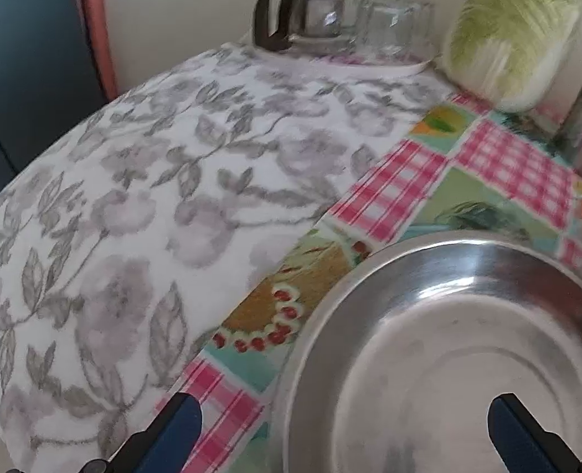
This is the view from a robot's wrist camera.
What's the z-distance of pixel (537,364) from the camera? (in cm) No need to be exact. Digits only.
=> 16
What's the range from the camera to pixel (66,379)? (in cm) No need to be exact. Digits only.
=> 16
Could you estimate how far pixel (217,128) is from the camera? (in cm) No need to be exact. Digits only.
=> 30
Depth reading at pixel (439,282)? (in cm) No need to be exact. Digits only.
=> 18
